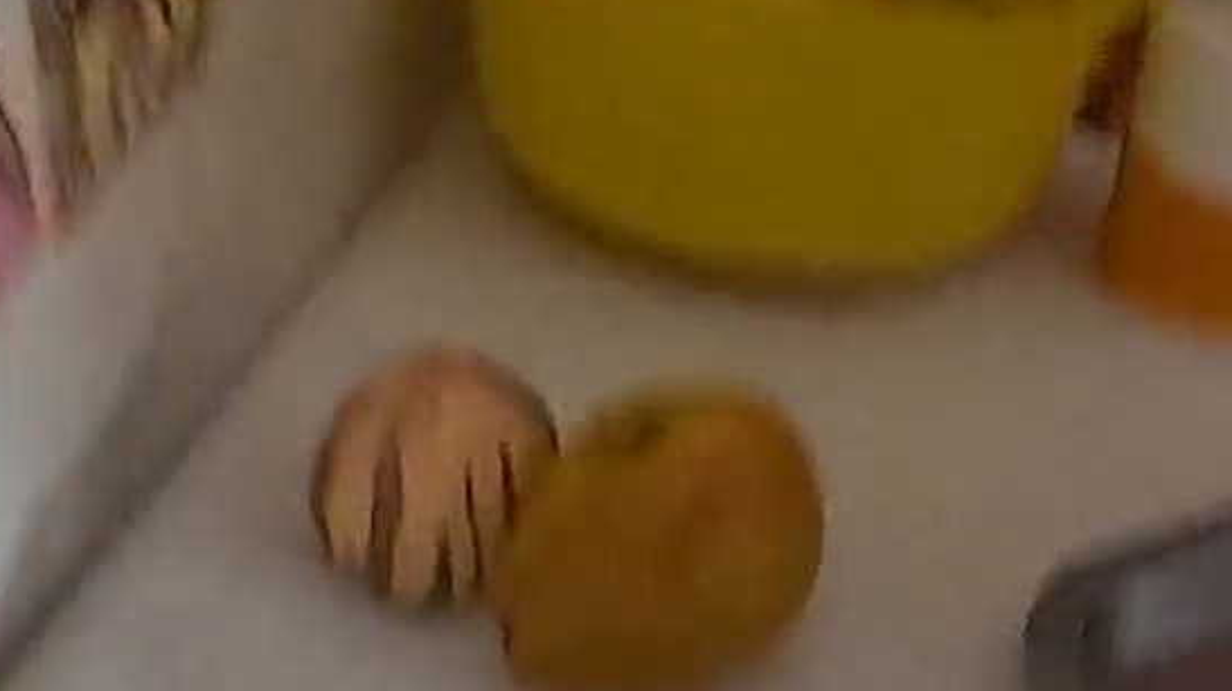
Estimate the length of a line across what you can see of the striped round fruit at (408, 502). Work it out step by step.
Real size ≈ 4.9 cm
Edge pixels: (367, 588), (481, 353)
Size in the image = √((481 - 367)² + (588 - 353)²) = 261 px
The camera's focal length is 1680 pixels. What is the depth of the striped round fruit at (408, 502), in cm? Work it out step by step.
Distance = focal length × real size / size in the image = 1680 × 4.9 / 261 = 31.5 cm
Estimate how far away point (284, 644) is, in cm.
30.4
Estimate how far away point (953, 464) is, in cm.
37.2
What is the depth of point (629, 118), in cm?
39.8
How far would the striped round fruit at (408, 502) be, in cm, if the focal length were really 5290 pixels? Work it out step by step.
Distance = focal length × real size / size in the image = 5290 × 4.9 / 261 = 99.3 cm
